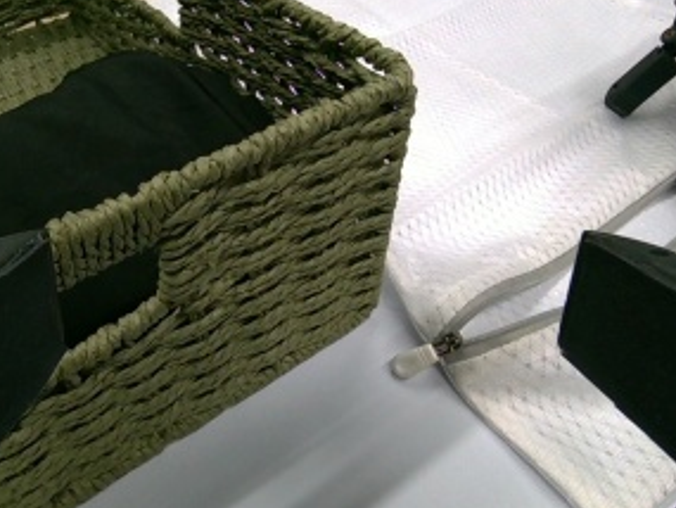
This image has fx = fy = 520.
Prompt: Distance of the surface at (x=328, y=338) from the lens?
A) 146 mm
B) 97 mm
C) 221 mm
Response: C)

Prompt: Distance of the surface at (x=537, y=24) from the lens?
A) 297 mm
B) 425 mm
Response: B)

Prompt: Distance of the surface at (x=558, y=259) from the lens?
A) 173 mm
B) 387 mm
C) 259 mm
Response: C)

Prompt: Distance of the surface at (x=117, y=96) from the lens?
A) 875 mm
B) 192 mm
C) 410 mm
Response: B)

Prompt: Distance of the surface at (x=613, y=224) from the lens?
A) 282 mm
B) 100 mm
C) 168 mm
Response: A)

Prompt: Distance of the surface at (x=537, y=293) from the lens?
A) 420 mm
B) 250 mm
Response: B)

